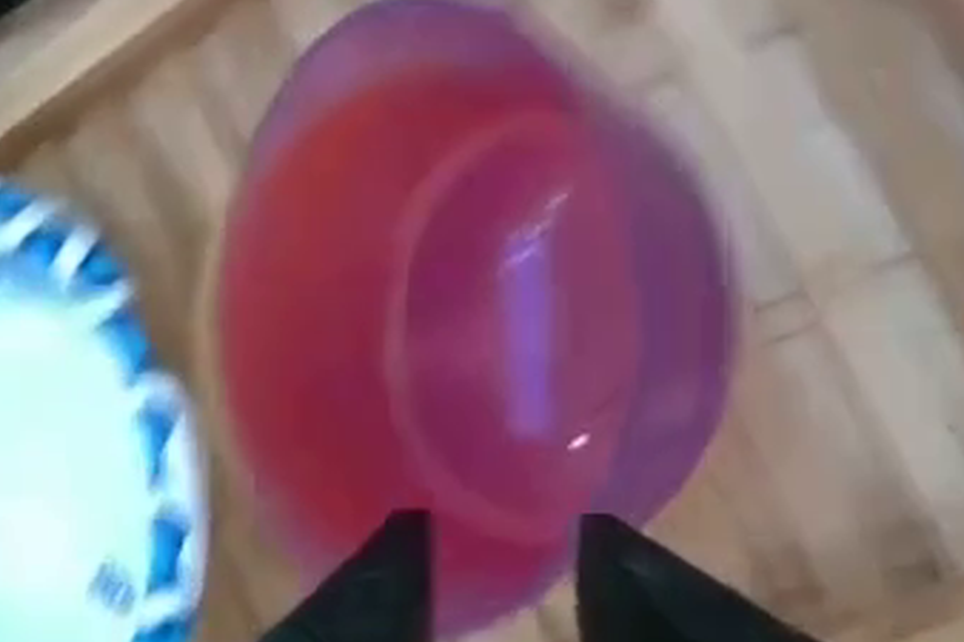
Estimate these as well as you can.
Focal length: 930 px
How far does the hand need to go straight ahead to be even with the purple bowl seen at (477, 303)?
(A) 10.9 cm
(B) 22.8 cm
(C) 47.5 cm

(A) 10.9 cm

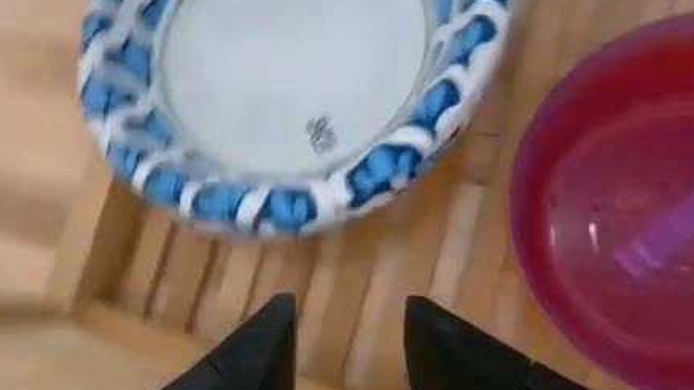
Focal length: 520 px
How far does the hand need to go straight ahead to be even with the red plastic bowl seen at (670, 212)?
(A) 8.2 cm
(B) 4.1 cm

(A) 8.2 cm

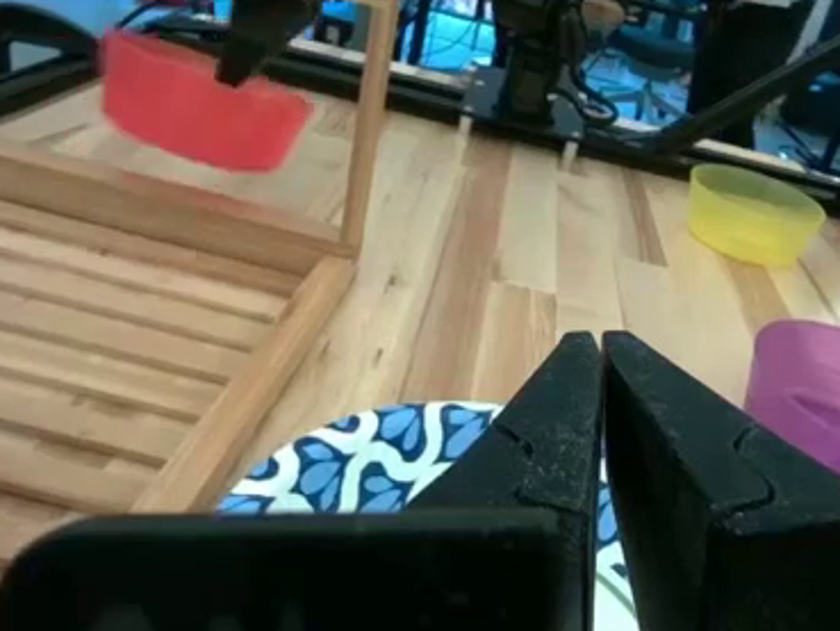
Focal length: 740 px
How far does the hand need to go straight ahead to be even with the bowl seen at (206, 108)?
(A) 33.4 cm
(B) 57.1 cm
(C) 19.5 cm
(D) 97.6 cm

(A) 33.4 cm

